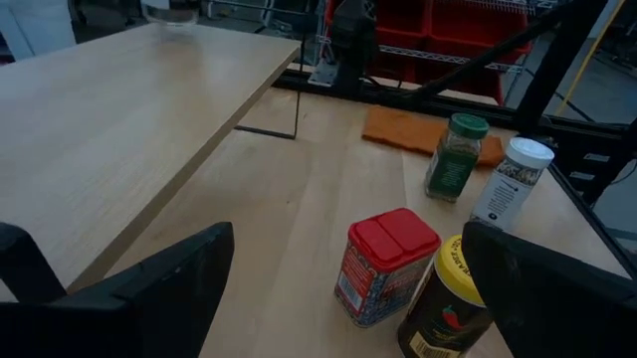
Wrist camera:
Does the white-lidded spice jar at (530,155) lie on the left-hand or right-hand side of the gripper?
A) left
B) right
B
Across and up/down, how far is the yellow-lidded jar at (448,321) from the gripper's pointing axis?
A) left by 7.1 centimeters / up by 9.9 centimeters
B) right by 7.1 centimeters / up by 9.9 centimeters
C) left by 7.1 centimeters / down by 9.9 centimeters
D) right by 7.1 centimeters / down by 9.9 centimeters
D
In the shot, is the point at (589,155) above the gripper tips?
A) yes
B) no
A
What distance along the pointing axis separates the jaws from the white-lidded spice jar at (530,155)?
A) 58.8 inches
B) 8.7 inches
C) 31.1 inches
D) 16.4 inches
B
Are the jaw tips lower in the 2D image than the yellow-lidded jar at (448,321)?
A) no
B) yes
A
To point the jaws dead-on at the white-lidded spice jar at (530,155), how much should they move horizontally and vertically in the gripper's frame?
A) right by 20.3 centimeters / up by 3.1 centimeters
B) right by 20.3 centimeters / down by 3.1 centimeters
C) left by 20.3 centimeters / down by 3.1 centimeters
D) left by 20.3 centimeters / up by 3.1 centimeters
B
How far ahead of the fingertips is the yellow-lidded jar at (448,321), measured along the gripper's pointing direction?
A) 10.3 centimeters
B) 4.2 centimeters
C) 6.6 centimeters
C
